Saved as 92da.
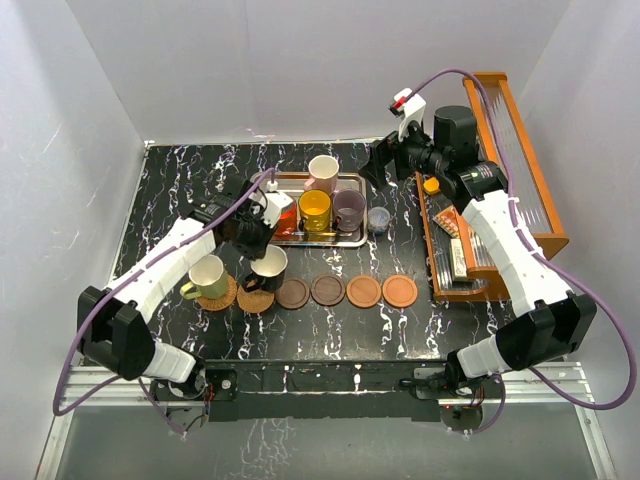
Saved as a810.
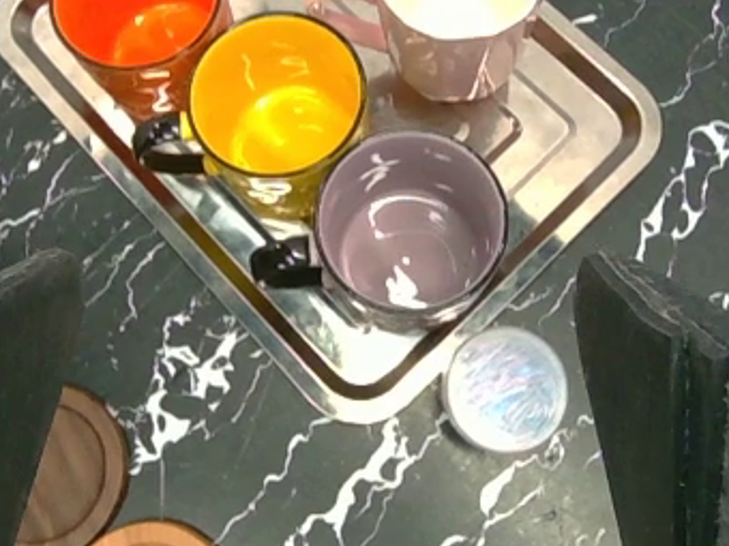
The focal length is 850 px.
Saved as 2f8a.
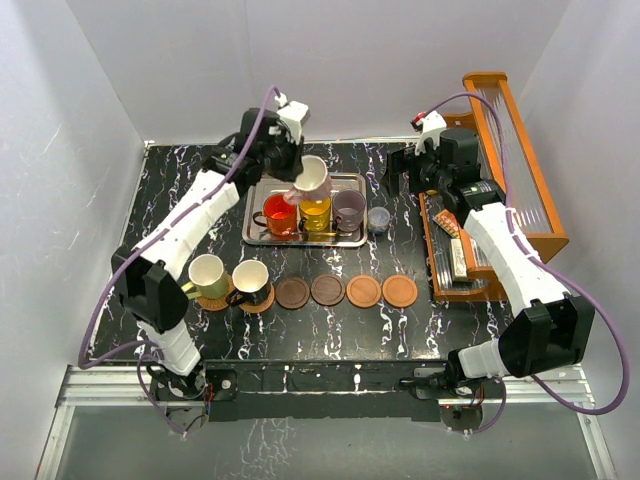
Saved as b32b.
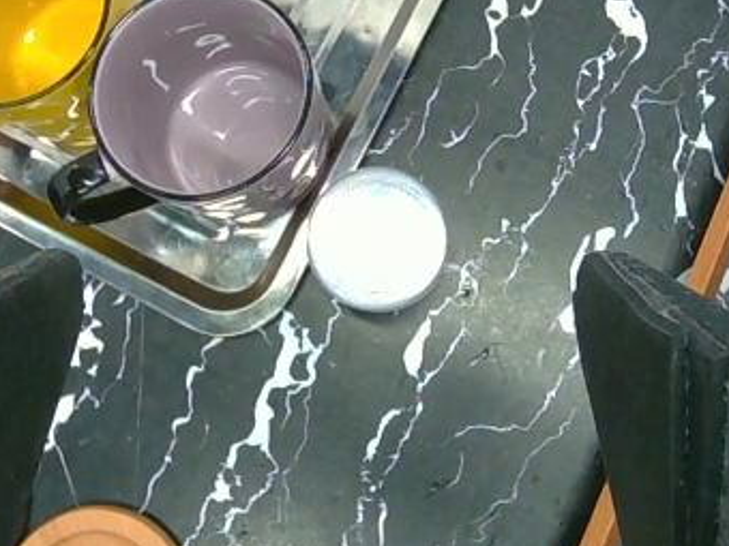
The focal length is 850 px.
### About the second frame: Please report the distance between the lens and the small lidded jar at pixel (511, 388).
39.5 cm

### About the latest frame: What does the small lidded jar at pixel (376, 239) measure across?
5.6 cm

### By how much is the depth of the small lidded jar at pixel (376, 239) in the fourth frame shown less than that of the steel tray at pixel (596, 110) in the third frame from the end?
15.0 cm

